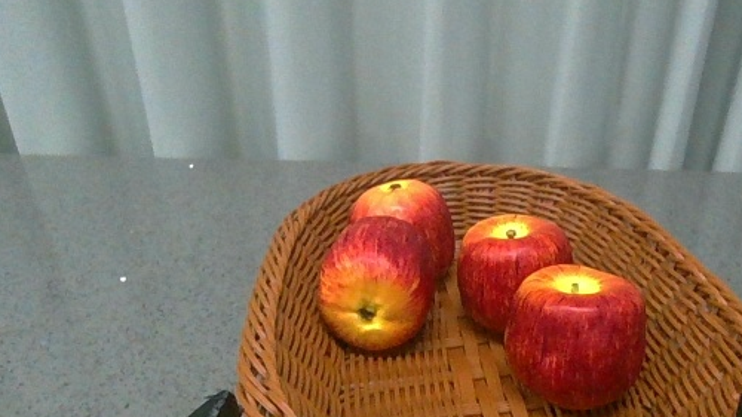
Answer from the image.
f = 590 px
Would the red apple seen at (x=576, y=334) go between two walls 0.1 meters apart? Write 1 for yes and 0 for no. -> 1
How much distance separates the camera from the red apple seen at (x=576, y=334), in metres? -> Approx. 0.272 meters.
